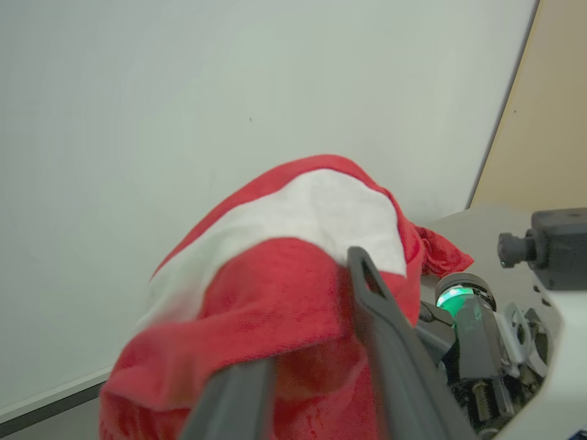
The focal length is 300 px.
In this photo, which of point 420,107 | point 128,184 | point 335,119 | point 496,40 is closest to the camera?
point 128,184

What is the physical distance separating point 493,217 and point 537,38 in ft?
3.047

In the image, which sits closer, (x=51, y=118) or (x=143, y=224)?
(x=51, y=118)

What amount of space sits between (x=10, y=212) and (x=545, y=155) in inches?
70.15

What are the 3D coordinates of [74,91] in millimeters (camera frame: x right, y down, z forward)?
(-336, -198, 477)

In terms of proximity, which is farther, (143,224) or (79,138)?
(143,224)

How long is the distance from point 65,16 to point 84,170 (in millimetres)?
226

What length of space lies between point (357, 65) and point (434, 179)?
719 millimetres

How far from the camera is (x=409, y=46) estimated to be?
2.941ft

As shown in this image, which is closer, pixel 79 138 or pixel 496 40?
pixel 79 138

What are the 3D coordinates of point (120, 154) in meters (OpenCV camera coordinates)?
(-0.302, -0.115, 0.545)

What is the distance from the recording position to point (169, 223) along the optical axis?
640mm

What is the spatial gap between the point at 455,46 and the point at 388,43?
0.386 m

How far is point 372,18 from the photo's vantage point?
775mm

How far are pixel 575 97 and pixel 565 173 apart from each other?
31.4 centimetres

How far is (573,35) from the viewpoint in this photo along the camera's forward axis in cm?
109.9

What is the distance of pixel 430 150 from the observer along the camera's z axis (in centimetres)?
119.2

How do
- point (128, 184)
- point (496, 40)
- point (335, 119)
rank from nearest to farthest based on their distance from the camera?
point (128, 184)
point (335, 119)
point (496, 40)

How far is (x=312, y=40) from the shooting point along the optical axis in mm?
692

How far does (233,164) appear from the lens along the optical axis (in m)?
0.684

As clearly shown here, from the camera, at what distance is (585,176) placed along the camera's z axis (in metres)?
1.152

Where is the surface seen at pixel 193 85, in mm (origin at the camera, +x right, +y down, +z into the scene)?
(-185, -252, 578)

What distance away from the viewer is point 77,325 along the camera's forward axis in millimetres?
595
